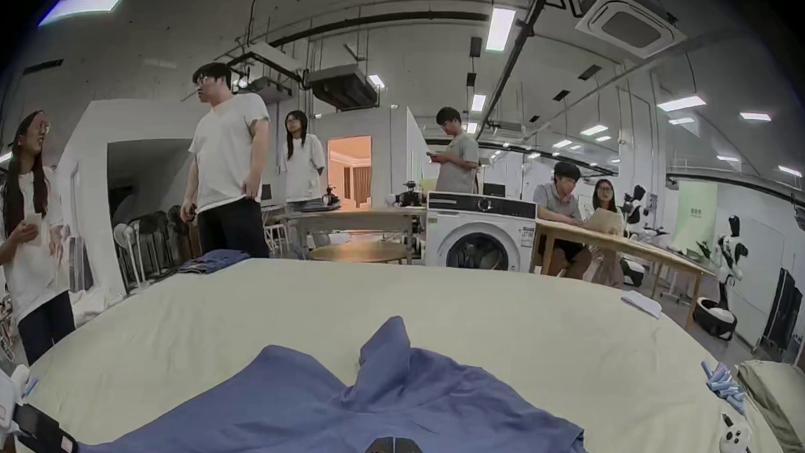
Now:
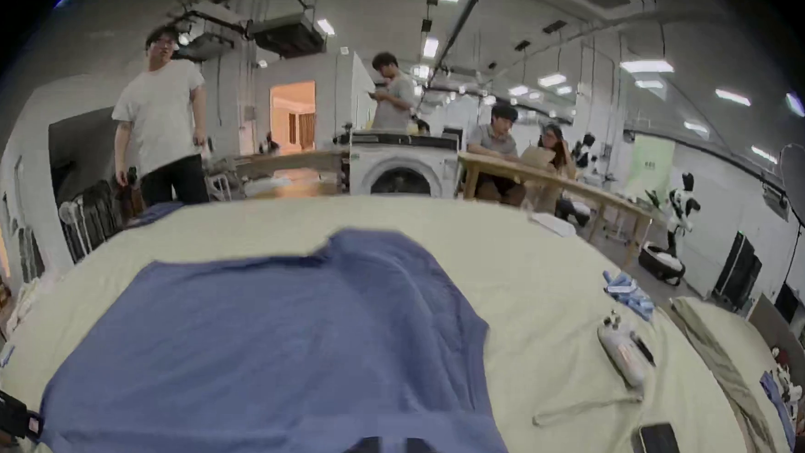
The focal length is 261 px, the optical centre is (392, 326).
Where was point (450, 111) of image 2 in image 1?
[496, 168]
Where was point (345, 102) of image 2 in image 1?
[400, 158]
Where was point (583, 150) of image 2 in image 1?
[634, 204]
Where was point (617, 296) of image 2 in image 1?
[718, 392]
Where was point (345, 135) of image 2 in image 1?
[409, 193]
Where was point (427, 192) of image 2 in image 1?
[505, 262]
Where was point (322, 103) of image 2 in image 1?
[377, 158]
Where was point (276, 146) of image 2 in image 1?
[336, 200]
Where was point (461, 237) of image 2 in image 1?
[585, 336]
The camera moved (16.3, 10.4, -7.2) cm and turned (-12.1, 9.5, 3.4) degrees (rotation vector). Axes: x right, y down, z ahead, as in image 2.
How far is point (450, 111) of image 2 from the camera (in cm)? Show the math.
Same point in image 1: (496, 168)
Lens distortion: too large to triangulate
Estimated depth ≈ 574.9 cm
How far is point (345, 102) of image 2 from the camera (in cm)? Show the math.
Same point in image 1: (400, 158)
Lens distortion: too large to triangulate
Estimated depth ≈ 433.1 cm
